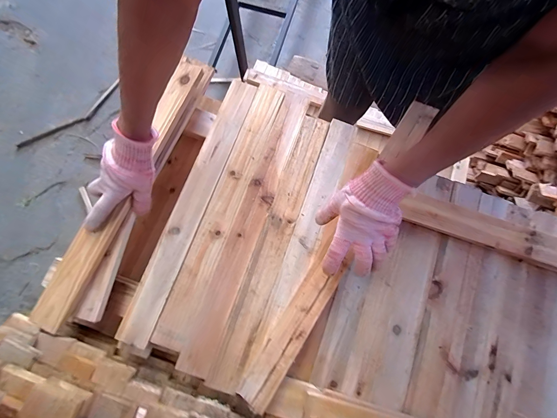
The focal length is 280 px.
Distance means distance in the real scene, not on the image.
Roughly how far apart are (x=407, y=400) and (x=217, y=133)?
0.553 m

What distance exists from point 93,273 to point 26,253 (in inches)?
65.24

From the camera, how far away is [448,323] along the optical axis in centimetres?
47.7

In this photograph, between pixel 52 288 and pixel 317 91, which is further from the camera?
pixel 317 91

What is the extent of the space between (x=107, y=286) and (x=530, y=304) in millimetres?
710

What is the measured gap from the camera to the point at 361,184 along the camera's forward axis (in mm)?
398

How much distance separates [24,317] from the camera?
1.427ft

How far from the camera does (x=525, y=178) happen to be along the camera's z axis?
1214 millimetres

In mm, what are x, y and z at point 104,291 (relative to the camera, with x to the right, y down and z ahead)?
(-281, 134, 454)

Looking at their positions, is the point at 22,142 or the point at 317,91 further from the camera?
the point at 22,142

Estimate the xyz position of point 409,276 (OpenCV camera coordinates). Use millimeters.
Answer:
(230, 118, 492)

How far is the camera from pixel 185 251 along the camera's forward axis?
1.570 ft

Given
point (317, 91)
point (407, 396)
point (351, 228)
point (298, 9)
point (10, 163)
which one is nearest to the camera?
point (351, 228)

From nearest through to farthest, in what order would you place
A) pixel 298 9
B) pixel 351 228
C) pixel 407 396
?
pixel 351 228, pixel 407 396, pixel 298 9

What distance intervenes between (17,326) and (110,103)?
182.9cm

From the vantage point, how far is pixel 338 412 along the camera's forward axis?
0.416 meters

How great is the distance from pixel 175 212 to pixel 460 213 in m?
0.507

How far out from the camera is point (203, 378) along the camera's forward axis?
1.457 feet

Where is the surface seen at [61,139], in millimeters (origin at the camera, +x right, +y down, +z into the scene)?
(-1382, -442, 1795)

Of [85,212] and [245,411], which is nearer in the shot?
[245,411]

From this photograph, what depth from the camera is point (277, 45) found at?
72.13 inches

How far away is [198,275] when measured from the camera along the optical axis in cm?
47.3

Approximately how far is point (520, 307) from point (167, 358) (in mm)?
611
